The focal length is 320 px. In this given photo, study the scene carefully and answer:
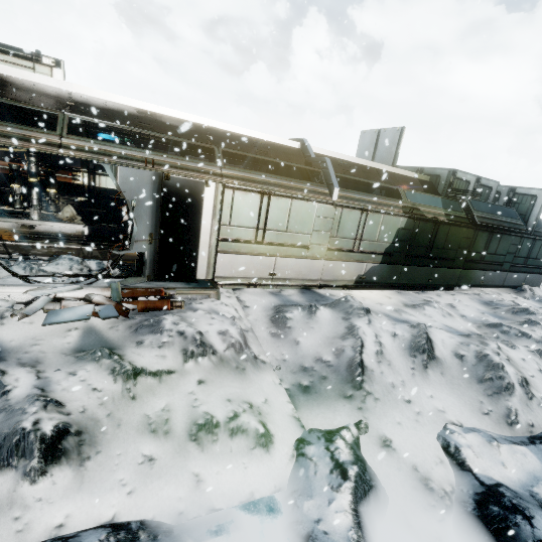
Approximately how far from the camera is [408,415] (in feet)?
20.1

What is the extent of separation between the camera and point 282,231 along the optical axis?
9.69 m

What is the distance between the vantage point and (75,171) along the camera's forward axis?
14.5 m

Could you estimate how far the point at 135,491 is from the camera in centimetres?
406

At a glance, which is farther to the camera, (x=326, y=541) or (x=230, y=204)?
(x=230, y=204)

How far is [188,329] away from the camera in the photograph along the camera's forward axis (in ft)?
20.0

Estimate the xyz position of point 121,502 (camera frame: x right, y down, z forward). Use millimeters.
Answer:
(-1844, 2865, 3933)

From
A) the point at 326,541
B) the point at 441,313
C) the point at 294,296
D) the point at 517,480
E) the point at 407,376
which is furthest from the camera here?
the point at 441,313

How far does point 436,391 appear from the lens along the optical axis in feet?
22.7

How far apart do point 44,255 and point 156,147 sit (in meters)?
6.61

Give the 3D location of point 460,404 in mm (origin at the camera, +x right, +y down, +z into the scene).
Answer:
(4180, 2935, 6740)

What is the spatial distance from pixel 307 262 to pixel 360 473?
665 cm

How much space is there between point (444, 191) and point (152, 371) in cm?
1464

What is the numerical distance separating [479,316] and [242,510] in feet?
36.0

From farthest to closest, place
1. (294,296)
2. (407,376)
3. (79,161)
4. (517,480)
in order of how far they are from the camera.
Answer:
(79,161), (294,296), (407,376), (517,480)

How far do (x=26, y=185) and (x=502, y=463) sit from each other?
1656 centimetres

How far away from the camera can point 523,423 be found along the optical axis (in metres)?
6.52

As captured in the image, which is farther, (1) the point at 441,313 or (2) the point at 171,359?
(1) the point at 441,313

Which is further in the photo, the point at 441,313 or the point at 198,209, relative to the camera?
the point at 441,313

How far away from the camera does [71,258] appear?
845 centimetres

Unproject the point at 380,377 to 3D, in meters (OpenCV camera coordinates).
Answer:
(2.38, 2.31, 6.76)

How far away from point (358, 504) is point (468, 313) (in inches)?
383

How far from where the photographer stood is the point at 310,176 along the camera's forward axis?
1162 cm
